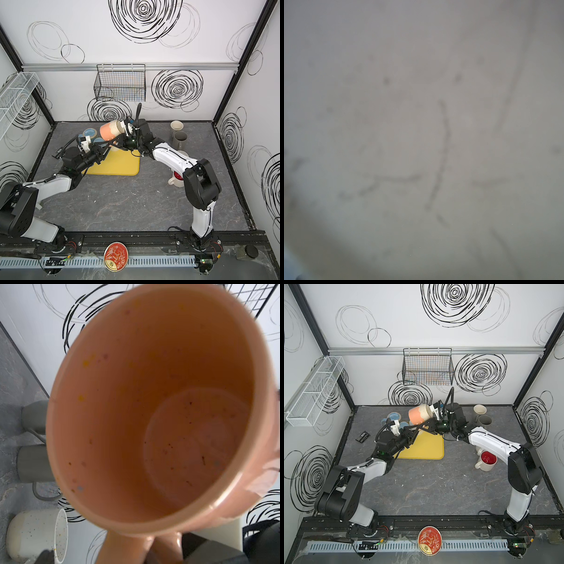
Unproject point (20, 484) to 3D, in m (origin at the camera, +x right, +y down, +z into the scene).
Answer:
(-0.251, 0.118, 0.451)

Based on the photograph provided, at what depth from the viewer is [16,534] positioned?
0.382m

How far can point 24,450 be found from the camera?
1.509 ft

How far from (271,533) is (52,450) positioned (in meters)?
0.211

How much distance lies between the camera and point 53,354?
1.913ft

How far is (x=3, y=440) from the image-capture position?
0.398 m

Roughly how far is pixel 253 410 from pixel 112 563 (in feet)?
0.217

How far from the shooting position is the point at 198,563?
0.408 ft

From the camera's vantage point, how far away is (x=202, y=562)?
0.413 feet

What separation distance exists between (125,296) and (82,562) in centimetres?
78.2

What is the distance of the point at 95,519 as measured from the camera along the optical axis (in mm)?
79

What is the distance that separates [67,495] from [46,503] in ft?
1.957

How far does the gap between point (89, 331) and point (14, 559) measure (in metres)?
0.444

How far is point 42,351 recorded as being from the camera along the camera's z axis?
0.568m

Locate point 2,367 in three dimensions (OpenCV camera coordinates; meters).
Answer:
(-0.266, -0.101, 0.411)

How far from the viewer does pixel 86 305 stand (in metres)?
0.479

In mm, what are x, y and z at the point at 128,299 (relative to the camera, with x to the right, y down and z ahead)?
(-5, -46, 94)
